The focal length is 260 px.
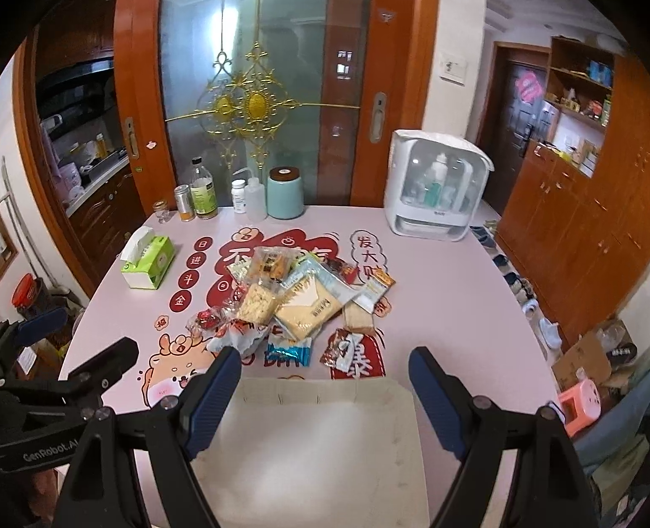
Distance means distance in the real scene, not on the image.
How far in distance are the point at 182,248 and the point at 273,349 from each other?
422 millimetres

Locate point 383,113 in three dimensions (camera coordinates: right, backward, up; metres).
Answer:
(0.170, -0.646, 0.442)

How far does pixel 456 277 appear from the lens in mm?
610

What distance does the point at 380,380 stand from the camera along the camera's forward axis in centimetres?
32.7

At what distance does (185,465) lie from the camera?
1.86 inches

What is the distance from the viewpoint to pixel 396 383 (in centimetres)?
33.3

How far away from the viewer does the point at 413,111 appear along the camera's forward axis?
0.622m

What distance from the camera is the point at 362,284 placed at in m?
0.556

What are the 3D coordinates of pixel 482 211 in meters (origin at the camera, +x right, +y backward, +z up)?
(1.802, -2.511, 0.624)

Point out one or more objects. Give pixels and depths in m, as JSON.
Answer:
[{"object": "blue-and-white wrapper", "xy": [288, 352], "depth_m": 0.420}, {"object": "white tray", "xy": [316, 449], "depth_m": 0.311}, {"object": "big pale yellow packet", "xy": [307, 314], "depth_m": 0.457}]

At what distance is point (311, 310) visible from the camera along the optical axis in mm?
461

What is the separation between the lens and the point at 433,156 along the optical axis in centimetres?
59.4

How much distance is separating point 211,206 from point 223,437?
643mm

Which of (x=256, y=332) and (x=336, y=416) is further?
(x=256, y=332)

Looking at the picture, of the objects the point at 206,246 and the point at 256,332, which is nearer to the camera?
the point at 256,332

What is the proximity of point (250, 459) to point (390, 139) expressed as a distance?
2.770 ft

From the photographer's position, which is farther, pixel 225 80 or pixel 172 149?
pixel 172 149

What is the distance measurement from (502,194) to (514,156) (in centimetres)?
50.6
